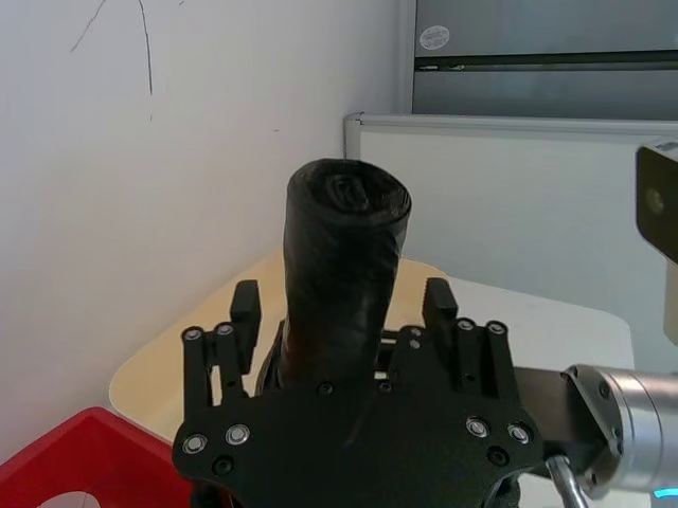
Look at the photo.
Operator: Give me the range from the camera to the point at (188, 28).
Robot: The camera is 40.3 centimetres from the point at (188, 28).
Operator: What depth would a depth sensor at the camera report for the point at (112, 364)?
Robot: Approximately 42.8 centimetres.
Operator: In this picture, how far from the camera is the point at (440, 87)?
Robot: Depth: 107.9 centimetres.
